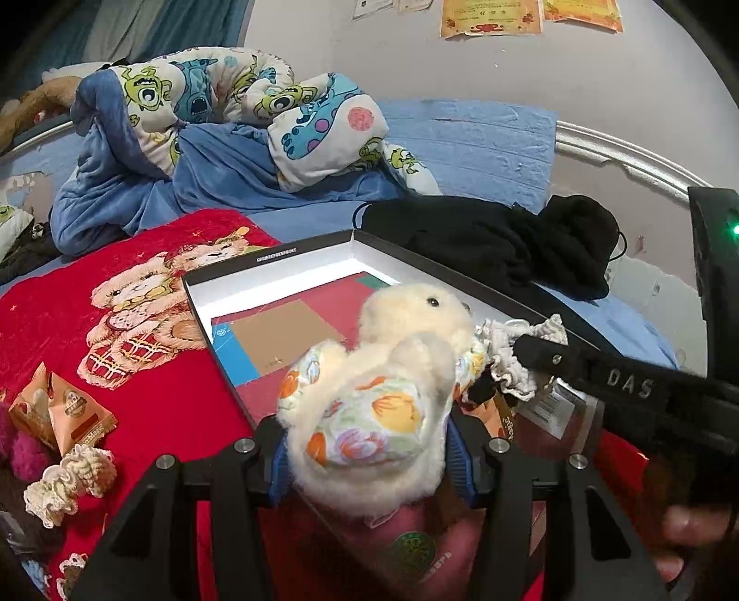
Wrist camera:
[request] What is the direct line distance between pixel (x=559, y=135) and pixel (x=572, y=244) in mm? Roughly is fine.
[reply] Roughly 421 millimeters.
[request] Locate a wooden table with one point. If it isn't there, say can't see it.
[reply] can't see it
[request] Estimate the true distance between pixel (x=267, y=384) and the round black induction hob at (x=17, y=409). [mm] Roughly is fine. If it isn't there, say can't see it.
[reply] can't see it
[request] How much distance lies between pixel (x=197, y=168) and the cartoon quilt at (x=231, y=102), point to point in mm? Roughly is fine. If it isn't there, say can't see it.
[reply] Roughly 407 millimeters.
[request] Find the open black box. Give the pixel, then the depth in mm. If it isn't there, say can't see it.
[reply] (x=277, y=259), 284 millimeters
